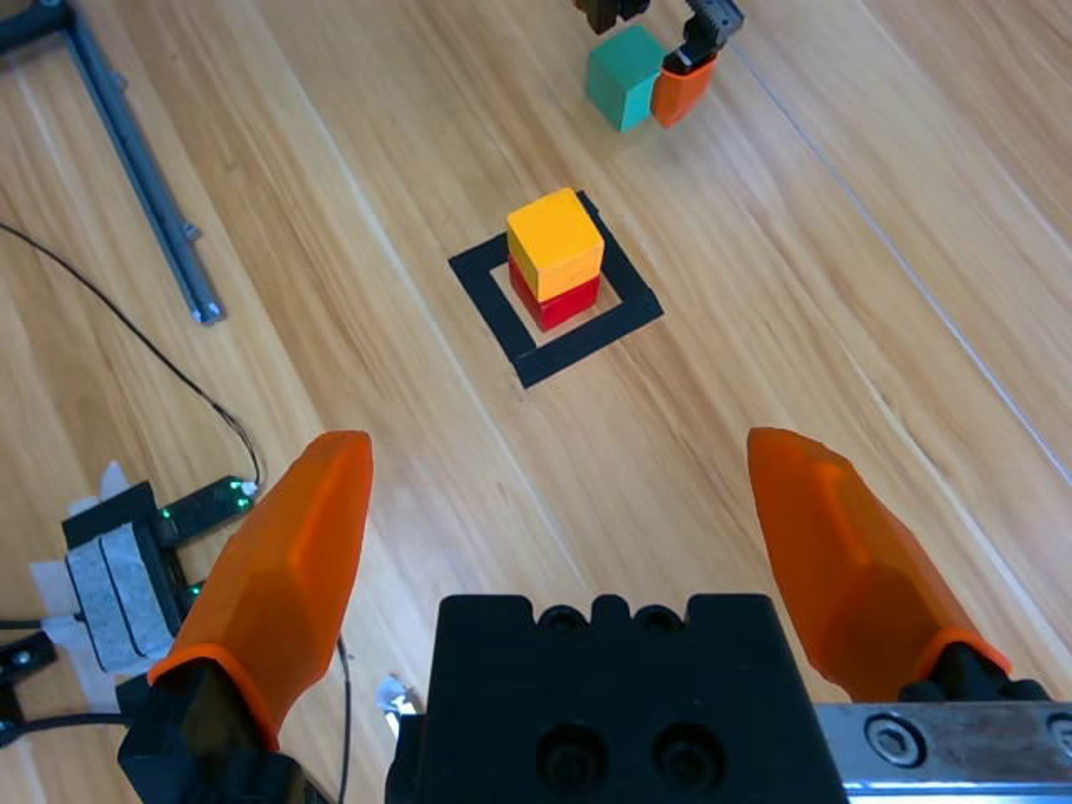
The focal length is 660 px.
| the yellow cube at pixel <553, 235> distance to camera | 35.1 centimetres |
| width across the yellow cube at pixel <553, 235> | 4.5 centimetres |
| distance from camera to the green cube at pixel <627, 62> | 41.6 centimetres |
